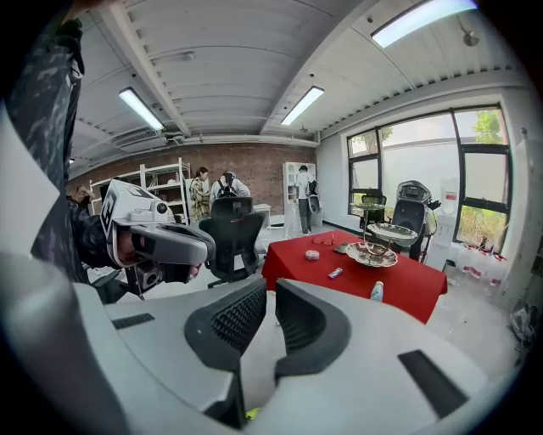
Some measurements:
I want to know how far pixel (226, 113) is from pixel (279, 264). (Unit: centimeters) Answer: 318.5 centimeters.
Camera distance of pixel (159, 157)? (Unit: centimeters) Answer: 271.6 centimeters.
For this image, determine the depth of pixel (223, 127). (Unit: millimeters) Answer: 2964 millimeters.
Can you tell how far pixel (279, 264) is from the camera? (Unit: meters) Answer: 0.642 meters.
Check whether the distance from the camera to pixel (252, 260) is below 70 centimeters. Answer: No.
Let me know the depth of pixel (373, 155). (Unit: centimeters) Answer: 243.2 centimeters.
